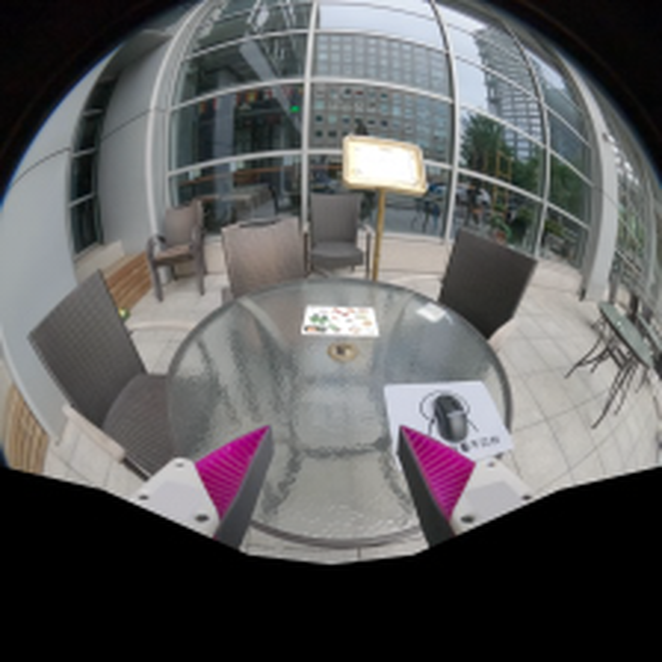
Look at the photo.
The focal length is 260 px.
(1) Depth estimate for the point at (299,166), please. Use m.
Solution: 2.55 m
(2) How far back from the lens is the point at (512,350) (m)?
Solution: 1.87 m
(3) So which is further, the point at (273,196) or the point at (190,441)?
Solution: the point at (273,196)
